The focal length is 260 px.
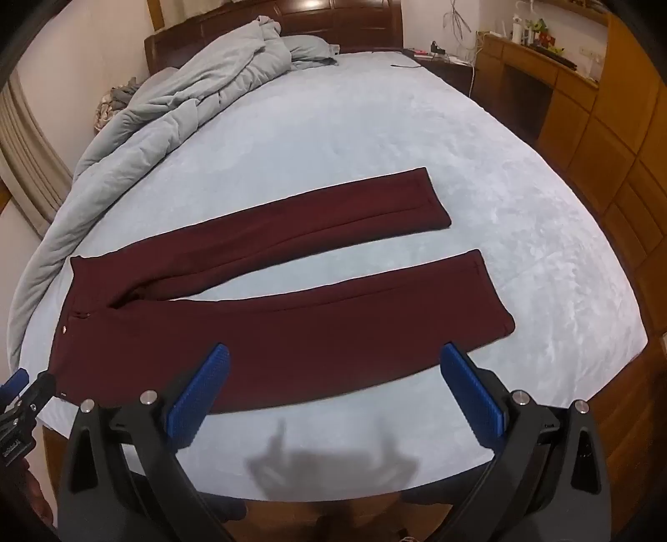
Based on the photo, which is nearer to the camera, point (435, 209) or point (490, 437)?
point (490, 437)

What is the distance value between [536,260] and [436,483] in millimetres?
337

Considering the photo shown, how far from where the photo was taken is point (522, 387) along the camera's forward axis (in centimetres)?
22.3

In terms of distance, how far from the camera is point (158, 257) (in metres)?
0.392

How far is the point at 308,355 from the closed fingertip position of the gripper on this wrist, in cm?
16.3

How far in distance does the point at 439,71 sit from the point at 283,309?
68.85 inches

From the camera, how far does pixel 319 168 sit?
0.488 metres

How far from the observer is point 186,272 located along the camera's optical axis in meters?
0.366

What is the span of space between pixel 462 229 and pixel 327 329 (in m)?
0.251

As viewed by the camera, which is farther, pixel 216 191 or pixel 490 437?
pixel 216 191

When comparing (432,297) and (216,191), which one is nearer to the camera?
(432,297)

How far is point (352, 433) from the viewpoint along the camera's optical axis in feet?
0.769

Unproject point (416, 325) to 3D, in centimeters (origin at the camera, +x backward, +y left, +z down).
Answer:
(-28.3, -9.4, 5.9)

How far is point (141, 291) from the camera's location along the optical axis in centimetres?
34.1

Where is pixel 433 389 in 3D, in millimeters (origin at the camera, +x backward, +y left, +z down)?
(-247, -108, 126)

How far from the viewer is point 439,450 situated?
20.9 centimetres

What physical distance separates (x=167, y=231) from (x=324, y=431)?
1.566ft

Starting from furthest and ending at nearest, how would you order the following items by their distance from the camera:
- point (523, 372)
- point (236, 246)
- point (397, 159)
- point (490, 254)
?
point (397, 159) → point (236, 246) → point (490, 254) → point (523, 372)

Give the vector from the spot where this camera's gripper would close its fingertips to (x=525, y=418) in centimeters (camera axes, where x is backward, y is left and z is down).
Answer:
(7.4, -5.9, 0.9)

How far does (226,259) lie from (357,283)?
0.209 m

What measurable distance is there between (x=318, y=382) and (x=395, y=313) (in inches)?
4.69

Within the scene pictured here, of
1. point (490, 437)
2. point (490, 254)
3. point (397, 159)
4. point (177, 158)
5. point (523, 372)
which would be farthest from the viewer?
point (177, 158)

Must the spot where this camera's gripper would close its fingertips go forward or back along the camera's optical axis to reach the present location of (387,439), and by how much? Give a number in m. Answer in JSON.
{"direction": "forward", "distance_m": 0.097}

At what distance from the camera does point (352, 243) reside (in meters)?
0.365

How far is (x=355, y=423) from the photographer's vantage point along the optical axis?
24.0 centimetres

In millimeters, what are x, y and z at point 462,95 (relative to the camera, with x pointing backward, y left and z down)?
(-689, -473, -663)

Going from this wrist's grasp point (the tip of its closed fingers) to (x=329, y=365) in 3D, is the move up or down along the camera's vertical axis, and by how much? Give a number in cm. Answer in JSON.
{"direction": "down", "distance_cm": 6.3}
